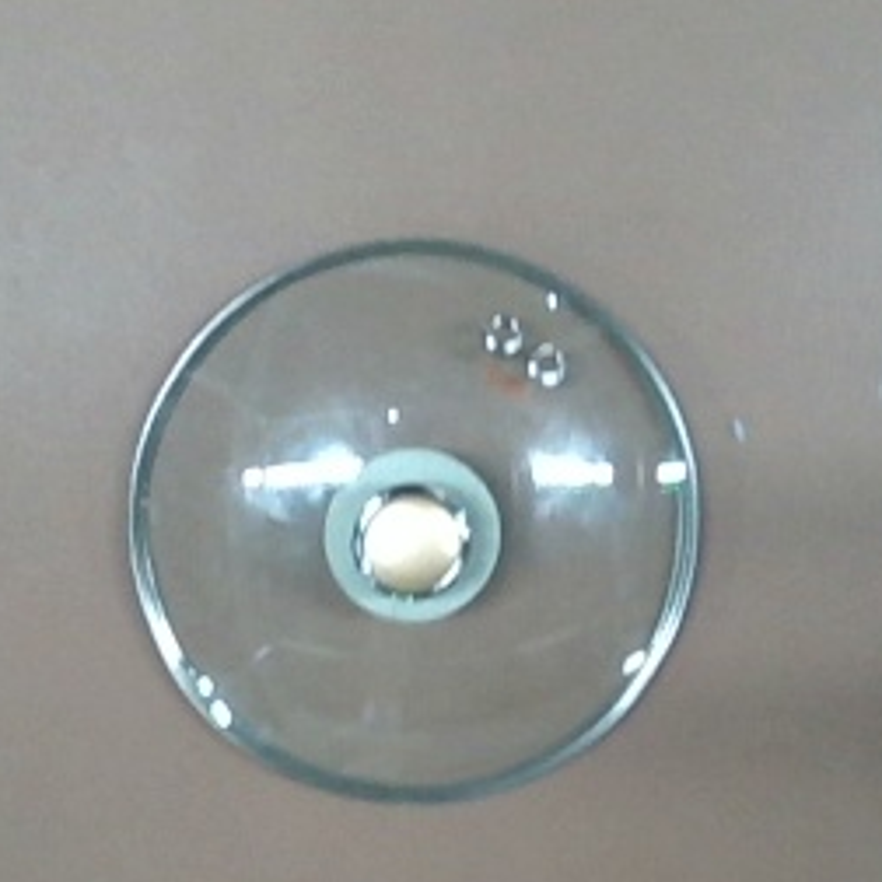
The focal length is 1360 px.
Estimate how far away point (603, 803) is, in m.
0.597
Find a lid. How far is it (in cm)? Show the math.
Position in the image: (414, 519)
Edge pixels: (131, 521), (698, 521)
Apparent size = 698 − 131 = 567 px
Real size ≈ 24.1 cm
Depth = focal length × real size / apparent size = 1360 × 24.1 / 567 = 57.8 cm
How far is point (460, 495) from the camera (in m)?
0.542
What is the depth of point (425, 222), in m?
0.561
